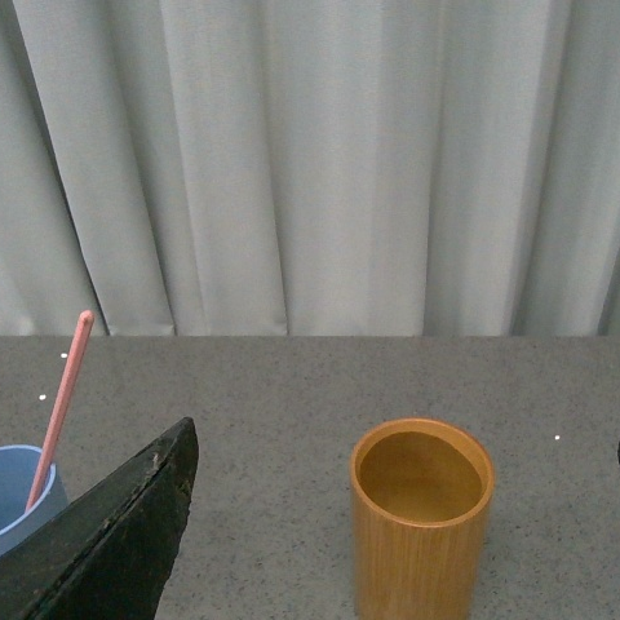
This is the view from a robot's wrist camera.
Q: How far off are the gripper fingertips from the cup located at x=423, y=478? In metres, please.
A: 0.263 metres.
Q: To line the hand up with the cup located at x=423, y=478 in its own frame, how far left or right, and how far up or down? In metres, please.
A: Right 0.037 metres, down 0.198 metres.
